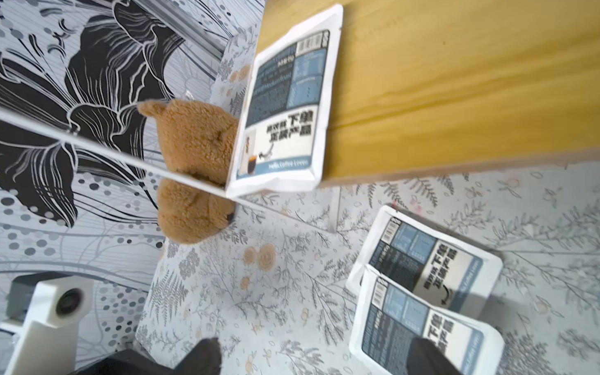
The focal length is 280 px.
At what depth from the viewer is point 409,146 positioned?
0.454ft

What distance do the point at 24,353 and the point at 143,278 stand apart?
20.82 inches

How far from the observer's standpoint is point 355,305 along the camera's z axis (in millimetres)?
301

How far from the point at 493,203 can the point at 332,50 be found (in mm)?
193

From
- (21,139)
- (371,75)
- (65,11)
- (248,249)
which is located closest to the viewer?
(371,75)

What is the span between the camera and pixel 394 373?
0.807 feet

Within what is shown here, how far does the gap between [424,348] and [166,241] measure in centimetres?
66.3

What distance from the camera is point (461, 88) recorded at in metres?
0.129

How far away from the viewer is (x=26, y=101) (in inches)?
21.35

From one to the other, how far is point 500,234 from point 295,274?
0.240 m

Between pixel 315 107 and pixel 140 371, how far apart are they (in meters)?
0.251

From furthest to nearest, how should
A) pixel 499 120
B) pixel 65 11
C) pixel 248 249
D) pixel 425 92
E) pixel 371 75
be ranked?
pixel 65 11 > pixel 248 249 > pixel 371 75 > pixel 425 92 > pixel 499 120

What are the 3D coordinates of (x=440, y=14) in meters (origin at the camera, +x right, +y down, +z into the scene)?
(0.076, -0.087, 0.148)

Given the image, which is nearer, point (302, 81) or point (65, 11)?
point (302, 81)

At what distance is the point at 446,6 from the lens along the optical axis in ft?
0.480

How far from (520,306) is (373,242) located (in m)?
0.136

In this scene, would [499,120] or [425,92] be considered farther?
[425,92]

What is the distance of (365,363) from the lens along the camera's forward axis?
272mm

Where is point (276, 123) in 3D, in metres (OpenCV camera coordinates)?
(-0.016, -0.041, 0.196)

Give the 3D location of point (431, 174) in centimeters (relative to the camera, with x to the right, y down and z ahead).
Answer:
(6.6, -0.6, 13.5)

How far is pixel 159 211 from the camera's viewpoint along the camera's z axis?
455mm

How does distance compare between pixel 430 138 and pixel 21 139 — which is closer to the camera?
pixel 430 138

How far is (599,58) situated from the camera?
0.320 feet
